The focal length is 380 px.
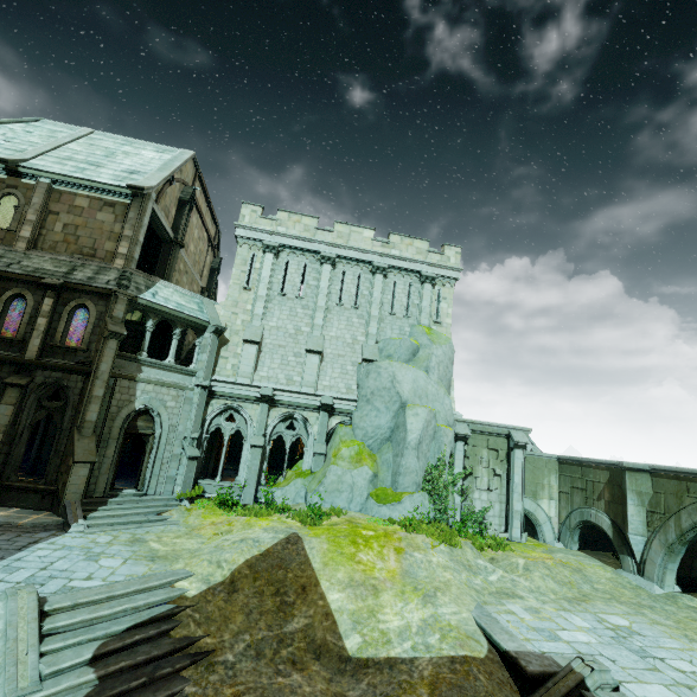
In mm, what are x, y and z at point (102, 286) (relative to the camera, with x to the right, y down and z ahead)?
(-10710, -2708, 16611)

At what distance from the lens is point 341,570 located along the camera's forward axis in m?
12.1

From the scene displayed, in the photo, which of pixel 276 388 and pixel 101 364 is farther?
pixel 276 388

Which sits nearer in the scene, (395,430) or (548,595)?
(548,595)

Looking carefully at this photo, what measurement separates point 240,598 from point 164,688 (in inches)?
118

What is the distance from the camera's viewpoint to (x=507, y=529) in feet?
67.3

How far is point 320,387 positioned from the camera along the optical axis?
20.9 m

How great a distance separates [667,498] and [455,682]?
13.0m

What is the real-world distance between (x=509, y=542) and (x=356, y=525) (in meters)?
10.1

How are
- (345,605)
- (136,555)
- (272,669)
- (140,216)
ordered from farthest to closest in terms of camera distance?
(140,216) > (136,555) > (345,605) > (272,669)

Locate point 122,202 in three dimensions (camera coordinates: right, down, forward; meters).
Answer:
(-11.18, -7.25, 18.85)

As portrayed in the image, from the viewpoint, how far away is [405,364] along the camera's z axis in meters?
20.3

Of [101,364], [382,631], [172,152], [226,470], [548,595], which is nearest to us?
[382,631]

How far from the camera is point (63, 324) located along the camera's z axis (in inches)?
639

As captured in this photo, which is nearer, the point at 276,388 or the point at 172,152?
the point at 276,388

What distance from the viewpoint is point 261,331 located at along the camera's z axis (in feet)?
68.5

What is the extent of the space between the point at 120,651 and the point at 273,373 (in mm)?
13486

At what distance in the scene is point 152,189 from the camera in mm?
19293

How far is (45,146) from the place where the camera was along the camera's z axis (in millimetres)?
20151

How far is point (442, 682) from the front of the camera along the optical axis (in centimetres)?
863

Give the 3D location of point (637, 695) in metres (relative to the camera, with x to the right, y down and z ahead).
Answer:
(6.13, 7.36, 8.04)

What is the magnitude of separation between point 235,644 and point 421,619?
4.98 metres

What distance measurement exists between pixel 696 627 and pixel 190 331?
29452 mm
